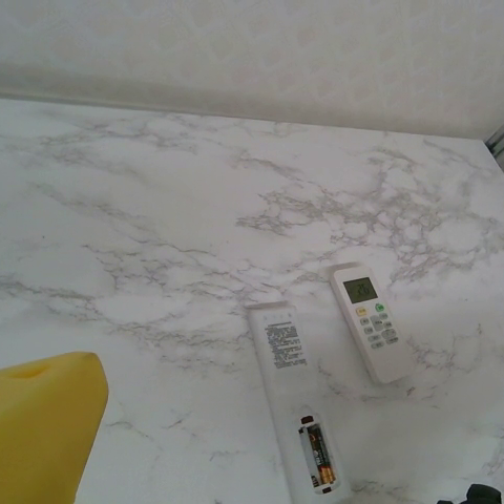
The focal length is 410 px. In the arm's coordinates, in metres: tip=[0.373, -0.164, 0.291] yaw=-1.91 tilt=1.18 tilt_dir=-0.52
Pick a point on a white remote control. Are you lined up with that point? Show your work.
White remote control: at (383, 347)
Going straight down, the gripper lands at: (160, 489)
Offset right in the image ≈ 0.196 m
Offset up in the image ≈ 0.141 m
Image right, in the arm's axes = (cos(yaw), sin(yaw)) = (cos(-1.91), sin(-1.91)) = (-0.333, -0.943)
Image up, in the arm's axes = (-sin(yaw), cos(yaw)) = (0.943, -0.333)
Move = offset right × image right + offset up × image up = 0.196 × (-0.333, -0.943) + 0.141 × (0.943, -0.333) = (0.068, -0.232) m
Target = tip + move = (0.373, -0.164) + (0.068, -0.232) = (0.441, -0.396) m
Distance to move = √(0.068² + (-0.232)²) = 0.242 m
Lined up (within 0.02 m)? 0.242 ≥ 0.02, so no
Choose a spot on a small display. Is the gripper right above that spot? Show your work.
Small display: at (359, 289)
Going straight down, the gripper lands at: (160, 489)
Offset right in the image ≈ 0.171 m
Offset up in the image ≈ 0.204 m
Image right, in the arm's axes = (cos(yaw), sin(yaw)) = (cos(-1.91), sin(-1.91)) = (-0.333, -0.943)
Image up, in the arm's axes = (-sin(yaw), cos(yaw)) = (0.943, -0.333)
Move = offset right × image right + offset up × image up = 0.171 × (-0.333, -0.943) + 0.204 × (0.943, -0.333) = (0.135, -0.229) m
Target = tip + move = (0.373, -0.164) + (0.135, -0.229) = (0.508, -0.393) m
Distance to move = √(0.135² + (-0.229)²) = 0.266 m
Lined up (within 0.02 m)? 0.266 ≥ 0.02, so no
